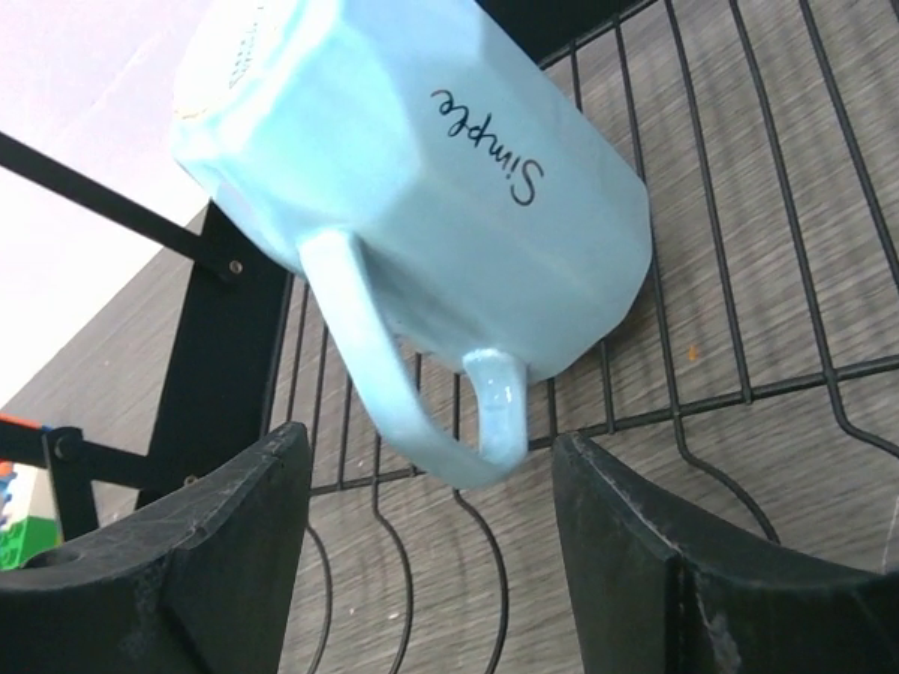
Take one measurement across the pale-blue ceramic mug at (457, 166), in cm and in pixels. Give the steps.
Real size ≈ 7.4 cm
Opposite edges: (305, 281), (559, 90)
Size in the image = √((559 - 305)² + (281 - 90)²) = 318 px
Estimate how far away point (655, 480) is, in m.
0.185
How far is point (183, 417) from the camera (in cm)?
24.4
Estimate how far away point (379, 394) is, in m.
0.142
